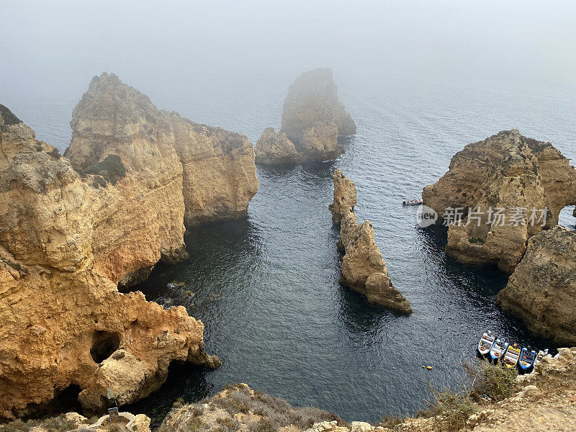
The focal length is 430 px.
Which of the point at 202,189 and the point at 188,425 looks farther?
the point at 202,189

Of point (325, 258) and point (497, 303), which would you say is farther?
point (325, 258)

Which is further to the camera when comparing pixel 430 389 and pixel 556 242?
pixel 556 242

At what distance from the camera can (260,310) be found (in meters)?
44.8

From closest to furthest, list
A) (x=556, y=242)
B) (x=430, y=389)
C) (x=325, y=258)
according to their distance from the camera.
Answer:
(x=430, y=389)
(x=556, y=242)
(x=325, y=258)

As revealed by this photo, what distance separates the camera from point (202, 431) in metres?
25.9

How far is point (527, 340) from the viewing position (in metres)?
41.7

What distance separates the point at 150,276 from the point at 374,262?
1009 inches

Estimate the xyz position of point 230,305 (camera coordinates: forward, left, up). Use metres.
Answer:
(45.34, 5.98, -9.37)

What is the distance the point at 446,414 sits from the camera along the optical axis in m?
20.8

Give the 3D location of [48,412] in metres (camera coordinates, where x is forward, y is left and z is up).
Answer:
(32.09, 17.72, -14.57)

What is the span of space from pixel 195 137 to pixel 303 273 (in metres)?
25.2

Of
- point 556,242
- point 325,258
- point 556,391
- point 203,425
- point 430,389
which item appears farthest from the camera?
point 325,258

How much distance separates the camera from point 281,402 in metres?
32.8

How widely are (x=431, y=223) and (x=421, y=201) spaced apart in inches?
289

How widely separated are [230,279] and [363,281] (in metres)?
15.2

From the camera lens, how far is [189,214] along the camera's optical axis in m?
61.7

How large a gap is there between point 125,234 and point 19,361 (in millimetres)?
16711

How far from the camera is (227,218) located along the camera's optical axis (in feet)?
214

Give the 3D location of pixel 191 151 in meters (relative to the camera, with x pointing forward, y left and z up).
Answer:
(60.44, 13.40, 8.98)

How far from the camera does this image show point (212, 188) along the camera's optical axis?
2489 inches

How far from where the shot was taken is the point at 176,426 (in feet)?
91.8

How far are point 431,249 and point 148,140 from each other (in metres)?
39.4
